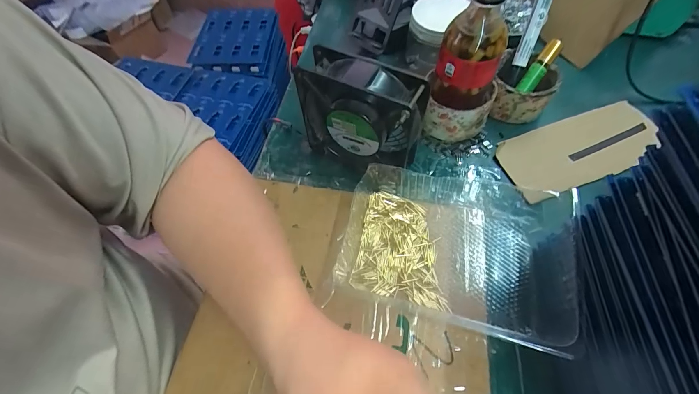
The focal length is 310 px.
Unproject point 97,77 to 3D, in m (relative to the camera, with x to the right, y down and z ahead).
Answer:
(-0.179, -0.085, 0.222)

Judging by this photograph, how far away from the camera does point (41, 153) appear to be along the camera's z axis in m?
0.192

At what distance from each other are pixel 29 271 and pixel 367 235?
0.246m

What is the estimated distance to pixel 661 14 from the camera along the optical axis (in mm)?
417

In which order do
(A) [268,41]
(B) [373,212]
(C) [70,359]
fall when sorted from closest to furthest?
1. (C) [70,359]
2. (B) [373,212]
3. (A) [268,41]

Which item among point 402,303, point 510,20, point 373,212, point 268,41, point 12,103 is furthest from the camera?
point 268,41

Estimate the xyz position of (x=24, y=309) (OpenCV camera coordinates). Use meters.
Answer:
(-0.182, 0.063, 0.175)

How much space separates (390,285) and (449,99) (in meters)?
0.212

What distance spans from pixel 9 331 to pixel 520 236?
1.236 ft

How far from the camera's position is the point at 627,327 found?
194 mm

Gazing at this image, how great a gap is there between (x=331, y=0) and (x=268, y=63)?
0.231m

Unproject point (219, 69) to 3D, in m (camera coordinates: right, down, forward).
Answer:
(-0.275, -0.269, 0.662)

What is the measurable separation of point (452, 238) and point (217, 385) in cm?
25.0

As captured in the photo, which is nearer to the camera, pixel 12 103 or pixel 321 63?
pixel 12 103

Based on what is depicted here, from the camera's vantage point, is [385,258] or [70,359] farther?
[385,258]

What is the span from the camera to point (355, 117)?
292mm

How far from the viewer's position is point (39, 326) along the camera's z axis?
184mm

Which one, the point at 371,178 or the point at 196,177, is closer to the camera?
the point at 196,177

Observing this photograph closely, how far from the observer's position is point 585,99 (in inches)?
17.09

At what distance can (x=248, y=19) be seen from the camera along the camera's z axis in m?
0.716

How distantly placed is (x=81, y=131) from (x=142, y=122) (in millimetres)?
44

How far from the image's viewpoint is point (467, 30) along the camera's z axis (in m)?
0.289

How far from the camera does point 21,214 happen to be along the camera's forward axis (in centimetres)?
18.3
